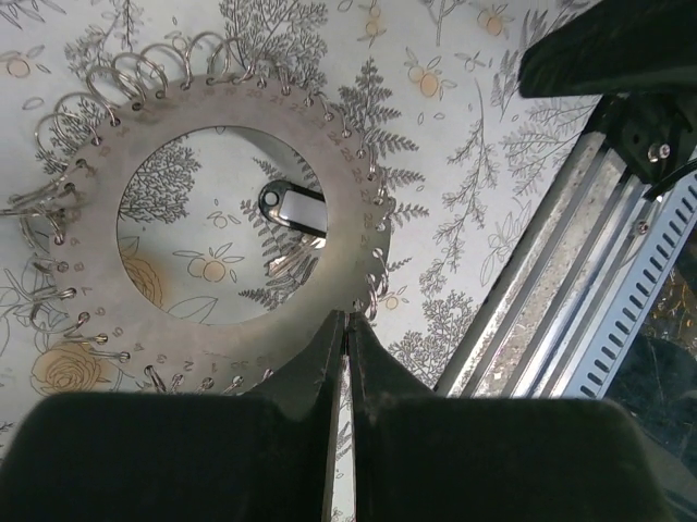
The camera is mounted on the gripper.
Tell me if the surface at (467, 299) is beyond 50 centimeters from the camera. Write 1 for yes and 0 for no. 0
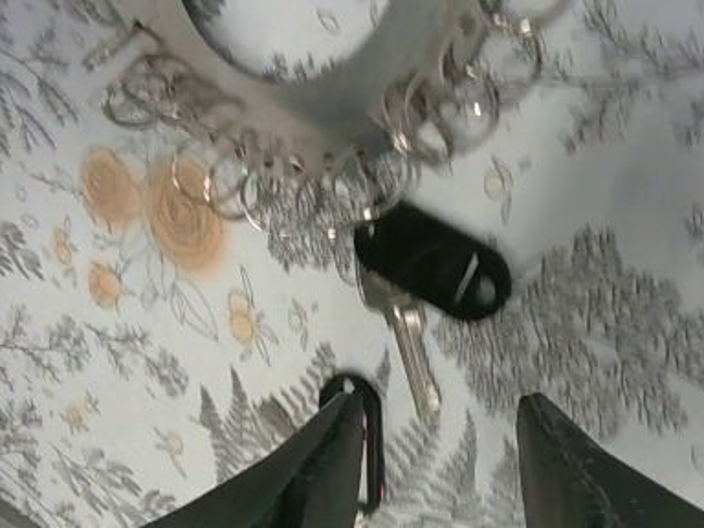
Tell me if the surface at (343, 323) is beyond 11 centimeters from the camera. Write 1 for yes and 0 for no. 1
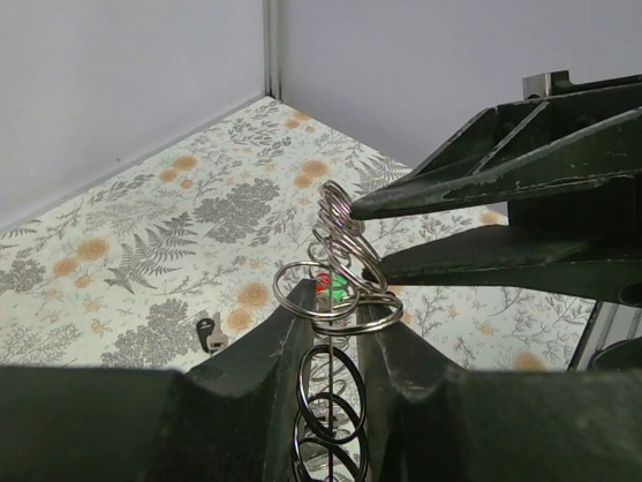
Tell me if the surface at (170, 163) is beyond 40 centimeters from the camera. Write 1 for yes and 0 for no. 1
